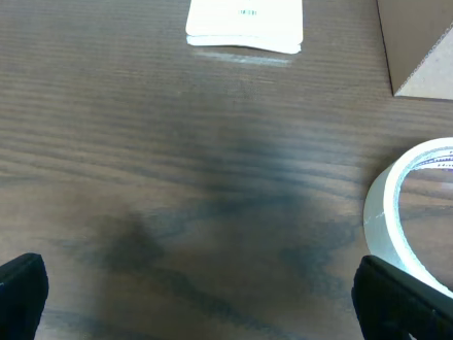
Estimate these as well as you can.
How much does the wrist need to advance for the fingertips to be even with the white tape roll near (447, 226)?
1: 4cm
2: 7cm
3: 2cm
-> 2
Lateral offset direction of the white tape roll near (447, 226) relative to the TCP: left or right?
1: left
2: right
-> 2
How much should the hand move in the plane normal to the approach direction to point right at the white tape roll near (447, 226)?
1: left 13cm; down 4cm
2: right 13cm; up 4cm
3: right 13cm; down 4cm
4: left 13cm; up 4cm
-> 3
